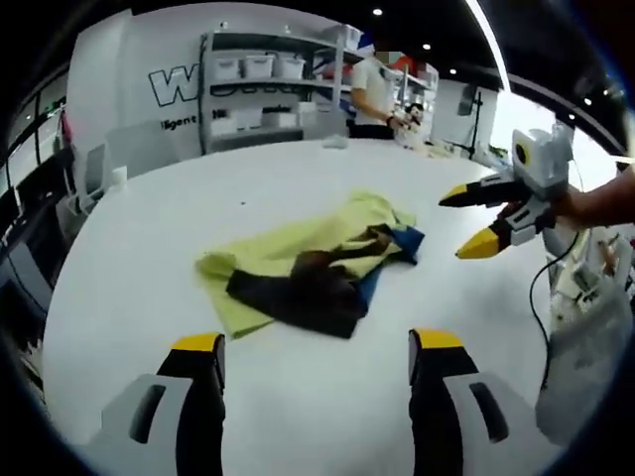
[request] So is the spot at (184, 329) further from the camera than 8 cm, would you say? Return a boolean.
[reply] true
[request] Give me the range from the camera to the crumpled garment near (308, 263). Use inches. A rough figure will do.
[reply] 9 in
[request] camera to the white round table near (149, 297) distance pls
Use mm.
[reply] 193 mm
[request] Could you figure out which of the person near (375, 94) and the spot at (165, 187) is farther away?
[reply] the person near (375, 94)
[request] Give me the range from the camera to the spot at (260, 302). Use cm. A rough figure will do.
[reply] 20 cm
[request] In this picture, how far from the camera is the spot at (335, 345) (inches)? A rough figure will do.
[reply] 7 in
